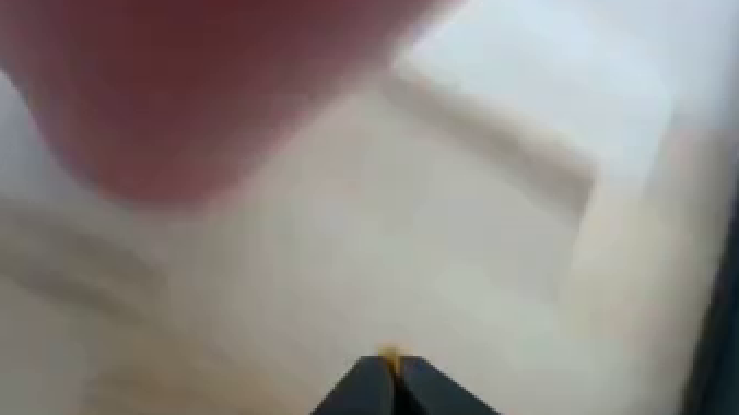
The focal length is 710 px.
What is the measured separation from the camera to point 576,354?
7.60 inches

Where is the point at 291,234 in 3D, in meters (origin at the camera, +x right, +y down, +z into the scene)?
(-0.019, 0.007, 0.175)

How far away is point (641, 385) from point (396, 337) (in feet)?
0.242

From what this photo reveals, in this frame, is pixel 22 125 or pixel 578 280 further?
pixel 578 280

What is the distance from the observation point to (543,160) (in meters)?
0.202

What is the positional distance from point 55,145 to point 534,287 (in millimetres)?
125

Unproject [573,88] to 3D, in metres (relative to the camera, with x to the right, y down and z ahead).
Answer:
(0.059, -0.034, 0.211)

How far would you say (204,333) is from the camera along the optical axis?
0.163 metres

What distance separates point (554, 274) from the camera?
19.6 cm

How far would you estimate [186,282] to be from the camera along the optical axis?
16.5cm

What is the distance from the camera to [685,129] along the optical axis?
0.723 ft

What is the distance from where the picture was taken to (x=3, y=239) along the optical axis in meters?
0.154

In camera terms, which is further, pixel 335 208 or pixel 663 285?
pixel 663 285

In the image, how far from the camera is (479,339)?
18.5cm

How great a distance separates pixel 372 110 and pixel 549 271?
0.065m

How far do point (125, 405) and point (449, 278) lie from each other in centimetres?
8.6

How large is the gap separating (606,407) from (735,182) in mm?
84

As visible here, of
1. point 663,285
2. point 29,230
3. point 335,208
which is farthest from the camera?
point 663,285

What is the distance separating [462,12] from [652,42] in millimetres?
63

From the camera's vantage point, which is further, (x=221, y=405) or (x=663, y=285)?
(x=663, y=285)

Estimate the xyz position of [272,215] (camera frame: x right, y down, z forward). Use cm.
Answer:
(-2.4, 0.2, 17.5)

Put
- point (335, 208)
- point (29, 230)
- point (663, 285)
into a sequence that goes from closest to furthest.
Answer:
point (29, 230) < point (335, 208) < point (663, 285)

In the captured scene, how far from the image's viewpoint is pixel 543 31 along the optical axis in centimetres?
21.1
